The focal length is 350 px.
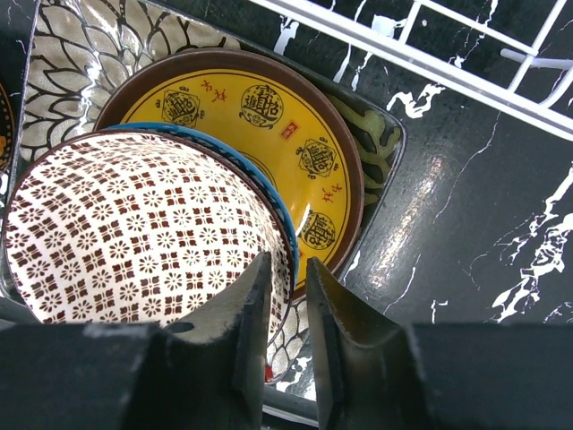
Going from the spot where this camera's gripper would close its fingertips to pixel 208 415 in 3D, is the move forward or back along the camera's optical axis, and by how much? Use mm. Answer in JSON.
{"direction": "back", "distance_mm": 88}

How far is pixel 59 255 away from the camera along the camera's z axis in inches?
6.14

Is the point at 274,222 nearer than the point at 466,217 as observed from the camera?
Yes

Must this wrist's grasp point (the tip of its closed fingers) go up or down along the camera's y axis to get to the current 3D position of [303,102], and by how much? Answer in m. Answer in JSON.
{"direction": "up", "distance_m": 0.078}

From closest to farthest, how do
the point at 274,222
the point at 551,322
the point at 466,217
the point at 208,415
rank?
1. the point at 208,415
2. the point at 274,222
3. the point at 466,217
4. the point at 551,322

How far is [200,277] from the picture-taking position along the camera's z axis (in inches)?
7.50

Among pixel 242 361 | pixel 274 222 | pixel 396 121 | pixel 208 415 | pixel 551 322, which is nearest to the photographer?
pixel 208 415

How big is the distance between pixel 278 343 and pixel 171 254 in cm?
9.6

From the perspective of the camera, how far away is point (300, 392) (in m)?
0.28

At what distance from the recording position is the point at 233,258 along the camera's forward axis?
0.19m

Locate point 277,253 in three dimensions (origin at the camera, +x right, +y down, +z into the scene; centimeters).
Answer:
(-0.5, 1.4, 14.1)

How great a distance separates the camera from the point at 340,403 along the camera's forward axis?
0.222ft

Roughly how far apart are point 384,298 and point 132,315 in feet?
0.53

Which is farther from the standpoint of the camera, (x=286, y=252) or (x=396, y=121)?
(x=396, y=121)

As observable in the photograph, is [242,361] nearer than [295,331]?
Yes

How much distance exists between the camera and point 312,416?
11.38 inches

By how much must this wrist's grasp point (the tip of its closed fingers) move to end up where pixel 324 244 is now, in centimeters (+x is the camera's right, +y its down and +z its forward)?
(2.2, -0.4, 5.9)

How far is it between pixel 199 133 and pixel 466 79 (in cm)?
15.3

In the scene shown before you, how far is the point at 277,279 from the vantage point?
5.72 inches

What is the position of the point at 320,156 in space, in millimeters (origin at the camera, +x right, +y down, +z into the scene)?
(16, -34, 191)

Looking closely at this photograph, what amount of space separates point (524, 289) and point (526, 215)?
0.184 ft

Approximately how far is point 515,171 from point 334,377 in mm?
197

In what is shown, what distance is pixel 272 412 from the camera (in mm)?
289

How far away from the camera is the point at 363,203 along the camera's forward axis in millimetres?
190

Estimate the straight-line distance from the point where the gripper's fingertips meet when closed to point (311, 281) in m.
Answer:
0.02

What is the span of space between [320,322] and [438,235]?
0.15 metres

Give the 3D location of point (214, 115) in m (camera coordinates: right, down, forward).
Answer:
(-0.040, -0.055, 0.187)
